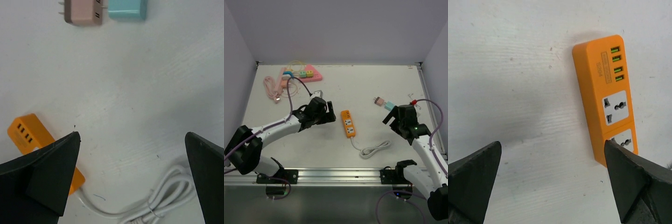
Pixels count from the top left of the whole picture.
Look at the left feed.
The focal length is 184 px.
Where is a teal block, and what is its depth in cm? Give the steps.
Pixel: (127, 8)
Opposite edges: (108, 10), (146, 10)
Apparent size = 146 − 108 = 38 px
Real size ≈ 4.7 cm
Depth = focal length × real size / apparent size = 184 × 4.7 / 38 = 22.8 cm
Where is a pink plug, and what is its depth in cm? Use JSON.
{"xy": [81, 11], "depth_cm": 23.5}
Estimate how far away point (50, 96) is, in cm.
31.4
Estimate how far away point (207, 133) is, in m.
0.235
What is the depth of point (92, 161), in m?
0.308
